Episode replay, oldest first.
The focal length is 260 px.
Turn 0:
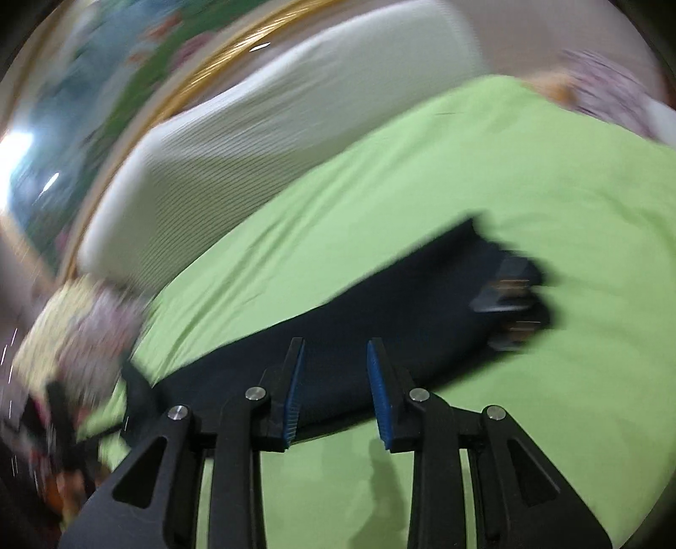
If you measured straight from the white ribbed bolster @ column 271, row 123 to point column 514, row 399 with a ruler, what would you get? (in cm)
61.3

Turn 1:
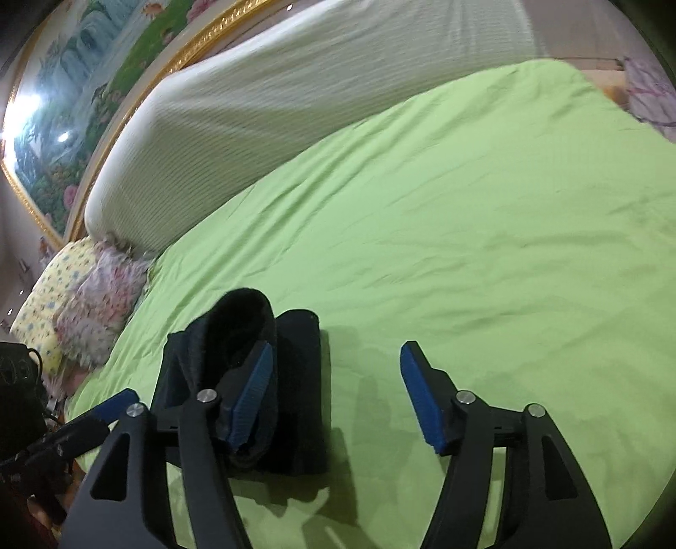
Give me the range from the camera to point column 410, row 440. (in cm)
13.3

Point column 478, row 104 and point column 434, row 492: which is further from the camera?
point column 478, row 104

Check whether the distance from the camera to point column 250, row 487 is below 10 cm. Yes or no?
no

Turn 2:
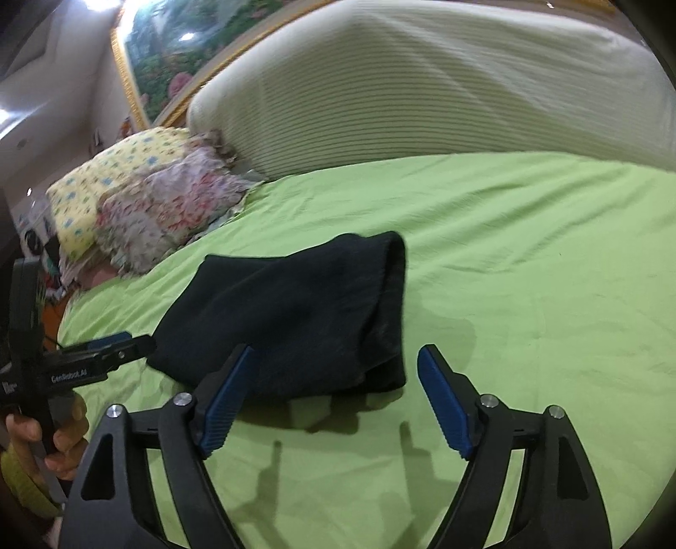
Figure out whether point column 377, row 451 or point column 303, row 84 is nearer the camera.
point column 377, row 451

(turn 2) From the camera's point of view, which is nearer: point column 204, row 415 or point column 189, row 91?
point column 204, row 415

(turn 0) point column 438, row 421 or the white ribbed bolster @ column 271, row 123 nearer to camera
point column 438, row 421

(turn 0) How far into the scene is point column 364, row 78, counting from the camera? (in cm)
44.3

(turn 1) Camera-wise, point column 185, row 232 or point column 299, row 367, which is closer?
point column 299, row 367

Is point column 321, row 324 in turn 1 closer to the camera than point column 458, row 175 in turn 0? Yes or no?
yes

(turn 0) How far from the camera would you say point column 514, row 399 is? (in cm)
12.4

